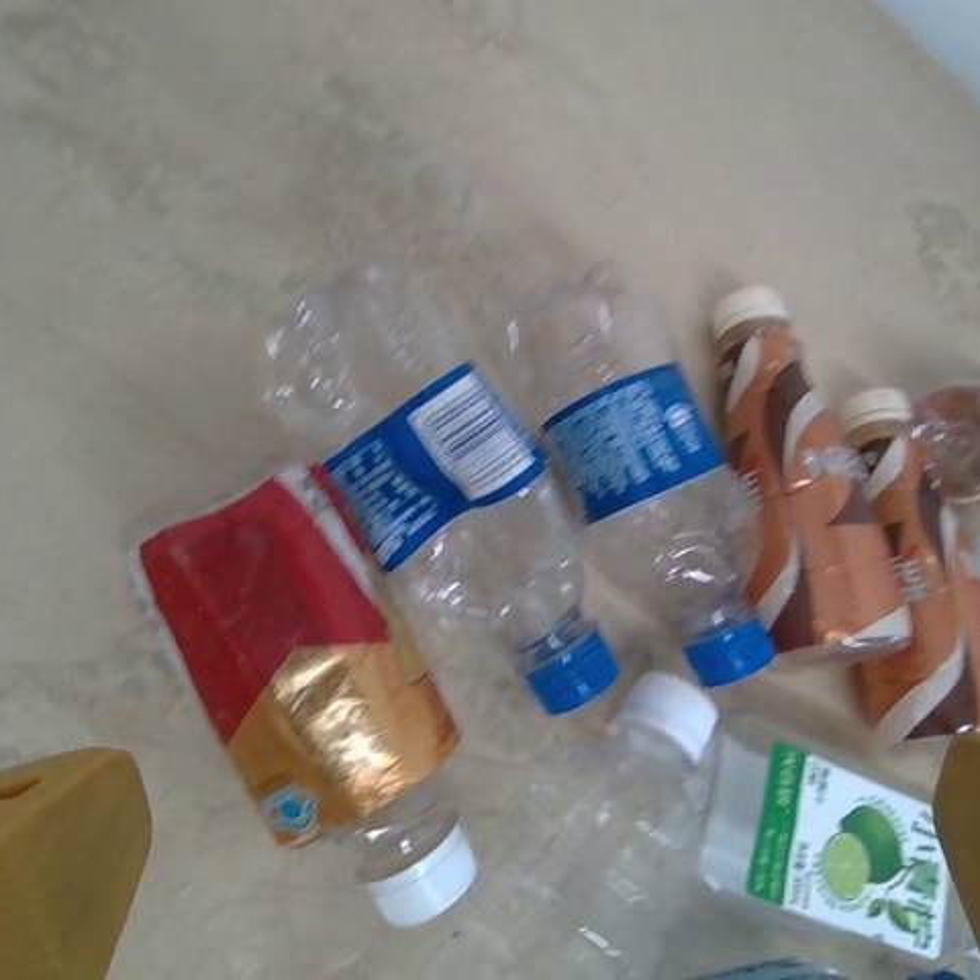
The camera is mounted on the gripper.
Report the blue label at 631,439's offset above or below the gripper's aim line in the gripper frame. Move 34 millimetres down.
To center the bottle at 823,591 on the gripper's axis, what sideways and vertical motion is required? The alignment correction needed for the bottle at 823,591 in the gripper's own frame is 107 millimetres to the right and 90 millimetres down.
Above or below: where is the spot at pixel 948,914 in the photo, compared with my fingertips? In the photo, the spot at pixel 948,914 is below the fingertips.
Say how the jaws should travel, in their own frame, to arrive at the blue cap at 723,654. Shift 68 millimetres to the right, 106 millimetres down and 158 millimetres forward.
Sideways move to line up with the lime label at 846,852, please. I'd say 113 millimetres to the right.
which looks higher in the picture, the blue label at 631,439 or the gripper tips The blue label at 631,439 is higher in the picture.
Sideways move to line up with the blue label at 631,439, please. I'd say 34 millimetres to the right.
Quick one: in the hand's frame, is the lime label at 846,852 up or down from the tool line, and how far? It's 171 millimetres down in the gripper's frame.
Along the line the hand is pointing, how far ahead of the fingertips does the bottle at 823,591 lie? It's 176 millimetres.
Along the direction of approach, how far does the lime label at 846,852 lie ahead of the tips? I'd say 129 millimetres.
